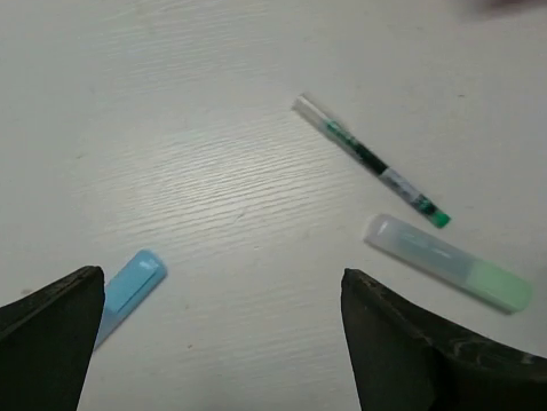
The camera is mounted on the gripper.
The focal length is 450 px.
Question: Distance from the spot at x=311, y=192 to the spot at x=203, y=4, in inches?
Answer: About 7 inches, straight-line.

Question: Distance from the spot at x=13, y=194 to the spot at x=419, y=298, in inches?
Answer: About 12 inches, straight-line.

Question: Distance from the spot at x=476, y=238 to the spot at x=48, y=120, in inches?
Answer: About 13 inches, straight-line.

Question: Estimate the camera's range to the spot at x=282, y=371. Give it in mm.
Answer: Depth: 305 millimeters.

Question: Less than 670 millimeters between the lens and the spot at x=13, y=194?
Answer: yes

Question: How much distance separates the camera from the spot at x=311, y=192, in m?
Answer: It's roughly 0.33 meters from the lens.

